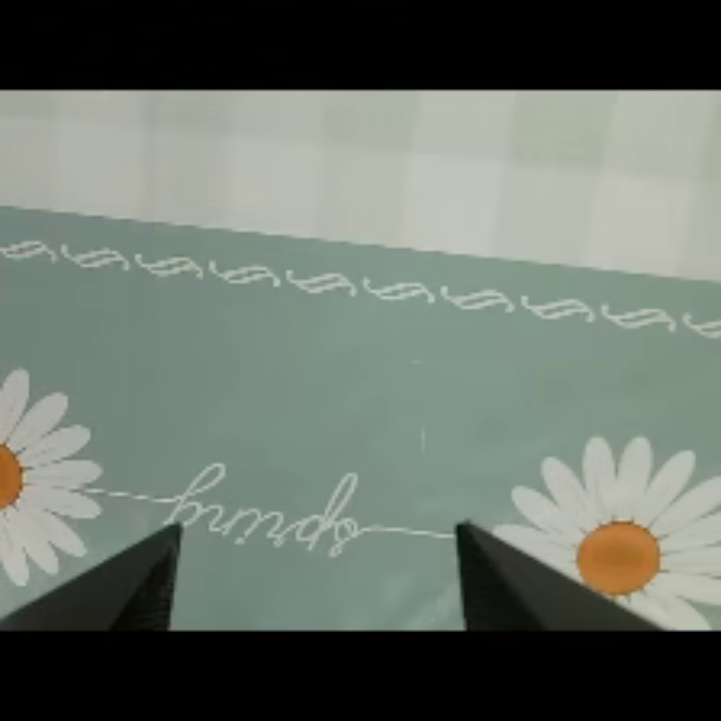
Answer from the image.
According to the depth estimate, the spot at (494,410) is 34.3 centimeters from the camera.
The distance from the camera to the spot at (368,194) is 32.8 centimeters.
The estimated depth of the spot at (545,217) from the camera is 32.2 centimeters.
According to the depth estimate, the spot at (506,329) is 33.5 centimeters from the camera.
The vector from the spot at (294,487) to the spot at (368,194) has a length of 14.3 centimeters.
